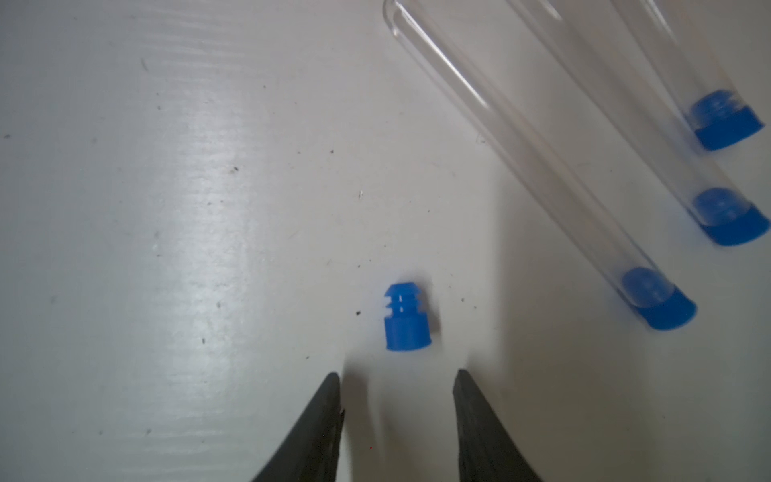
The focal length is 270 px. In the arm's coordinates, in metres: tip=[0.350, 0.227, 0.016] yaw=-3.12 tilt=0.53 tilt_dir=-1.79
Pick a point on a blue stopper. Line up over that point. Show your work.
Blue stopper: pixel (408, 335)
Spot straight below the gripper: (389, 376)
Error right in the image ~ 0.004 m
Error up in the image ~ 0.018 m
Image right, in the arm's axes = (cos(yaw), sin(yaw)) = (cos(-3.12), sin(-3.12)) = (-1.000, -0.022)
Image up, in the arm's axes = (-sin(yaw), cos(yaw)) = (0.022, -1.000)
Move = error right * image right + error up * image up = 0.004 * (-1.000, -0.022) + 0.018 * (0.022, -1.000) = (-0.004, -0.018) m
New position = tip + move = (0.350, 0.227) + (-0.004, -0.018) = (0.346, 0.209) m
Distance to move = sqrt((-0.004)**2 + (-0.018)**2) = 0.018 m
Lined up to begin with (within 0.02 m)? 0.018 < 0.02, so yes
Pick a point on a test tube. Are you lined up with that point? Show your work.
Test tube: pixel (576, 211)
Spot straight below the gripper: (389, 376)
Error right in the image ~ 0.080 m
Error up in the image ~ 0.062 m
Image right, in the arm's axes = (cos(yaw), sin(yaw)) = (cos(-3.12), sin(-3.12)) = (-1.000, -0.022)
Image up, in the arm's axes = (-sin(yaw), cos(yaw)) = (0.022, -1.000)
Move = error right * image right + error up * image up = 0.080 * (-1.000, -0.022) + 0.062 * (0.022, -1.000) = (-0.079, -0.064) m
New position = tip + move = (0.350, 0.227) + (-0.079, -0.064) = (0.271, 0.163) m
Distance to move = sqrt((-0.079)**2 + (-0.064)**2) = 0.102 m
Lined up (within 0.02 m)? 0.102 >= 0.02, so no
